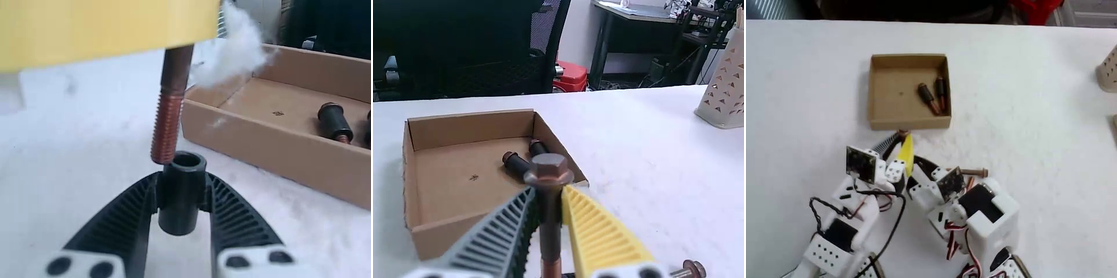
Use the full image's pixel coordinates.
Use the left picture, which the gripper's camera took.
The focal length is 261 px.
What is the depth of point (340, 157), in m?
0.154
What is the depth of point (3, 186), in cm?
20.5
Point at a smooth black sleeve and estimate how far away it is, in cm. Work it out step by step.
Location: (181, 200)
Endpoints: (177, 235), (184, 151)
Apparent span = sqrt((184 - 177)**2 + (235 - 151)**2) = 84 px
Real span ~ 4.0 cm
Distance = focal length * real span / apparent span = 261 * 4.0 / 84 = 12.4 cm
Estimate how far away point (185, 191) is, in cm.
11.5
